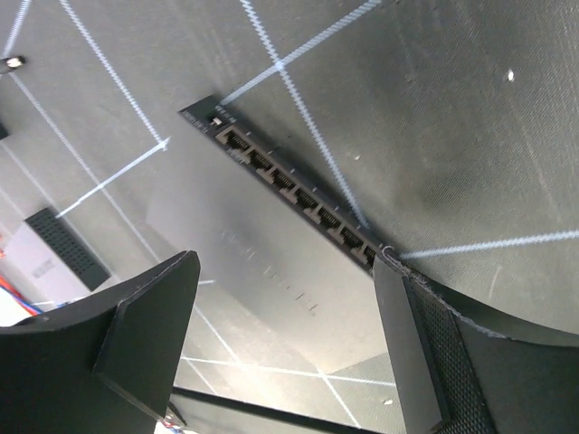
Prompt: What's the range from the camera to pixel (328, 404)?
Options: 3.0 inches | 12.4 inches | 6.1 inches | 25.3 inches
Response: 12.4 inches

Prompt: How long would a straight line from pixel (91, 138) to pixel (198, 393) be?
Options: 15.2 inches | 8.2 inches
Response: 15.2 inches

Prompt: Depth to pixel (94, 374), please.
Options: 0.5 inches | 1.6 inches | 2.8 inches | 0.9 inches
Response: 2.8 inches

